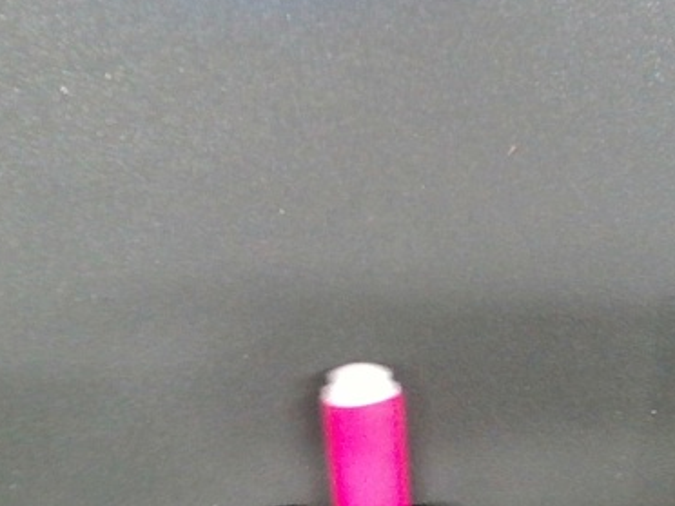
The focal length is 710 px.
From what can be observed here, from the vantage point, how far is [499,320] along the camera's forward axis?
0.492 ft

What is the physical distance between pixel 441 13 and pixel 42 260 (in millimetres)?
95

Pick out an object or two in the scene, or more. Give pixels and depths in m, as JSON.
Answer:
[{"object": "magenta-pink marker", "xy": [365, 470], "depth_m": 0.139}]

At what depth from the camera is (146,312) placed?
0.150 metres

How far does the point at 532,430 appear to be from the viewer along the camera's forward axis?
152 mm

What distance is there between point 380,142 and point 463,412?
0.200 ft

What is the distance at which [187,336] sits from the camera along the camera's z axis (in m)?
0.150

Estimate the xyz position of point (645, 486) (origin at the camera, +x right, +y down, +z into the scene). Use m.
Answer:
(0.071, 0.054, 0.153)

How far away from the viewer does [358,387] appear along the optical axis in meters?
0.142

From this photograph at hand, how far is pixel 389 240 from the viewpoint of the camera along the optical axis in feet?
0.487

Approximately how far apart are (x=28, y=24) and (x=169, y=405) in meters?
0.080

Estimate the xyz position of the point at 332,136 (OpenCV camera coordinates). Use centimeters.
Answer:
(-0.1, -2.3, 14.7)

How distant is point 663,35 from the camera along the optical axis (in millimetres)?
144

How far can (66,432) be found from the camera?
0.152 meters
